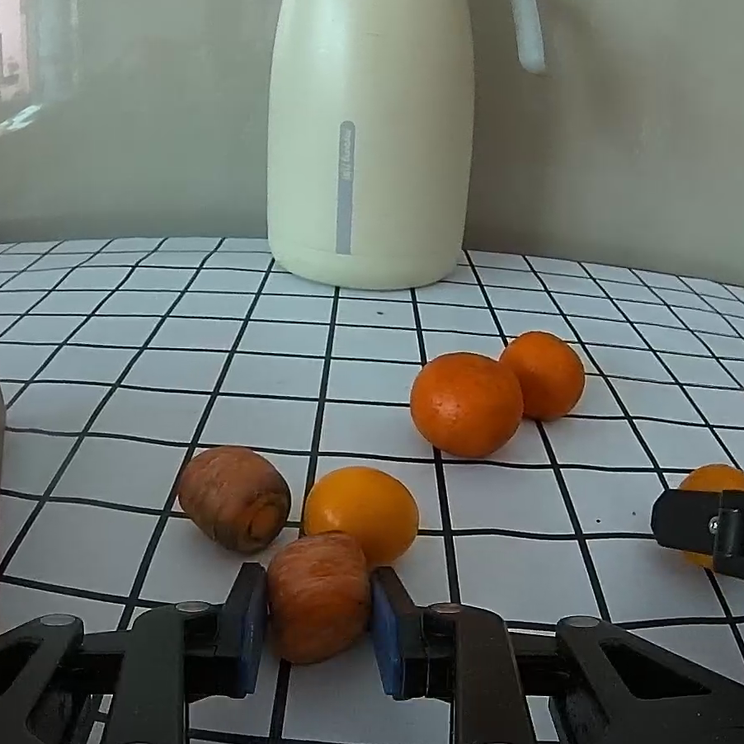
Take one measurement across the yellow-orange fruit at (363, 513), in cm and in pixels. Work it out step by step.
True size ≈ 3.3 cm
Edges: (313, 486), (413, 540)
Apparent size = √((413 - 313)² + (540 - 486)²) = 114 px
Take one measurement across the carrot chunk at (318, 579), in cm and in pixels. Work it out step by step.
True size ≈ 3.1 cm
Edges: (316, 534), (324, 660)
Apparent size = √((324 - 316)² + (660 - 534)²) = 126 px
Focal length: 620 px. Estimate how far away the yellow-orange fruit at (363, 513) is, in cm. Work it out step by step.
Depth = focal length · true size / apparent size = 620 · 3.3 / 114 = 17.9 cm
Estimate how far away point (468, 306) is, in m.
0.358
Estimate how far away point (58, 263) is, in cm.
41.7
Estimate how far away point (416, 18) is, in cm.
28.7
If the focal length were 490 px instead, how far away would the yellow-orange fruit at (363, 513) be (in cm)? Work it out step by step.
Depth = focal length · true size / apparent size = 490 · 3.3 / 114 = 14.2 cm
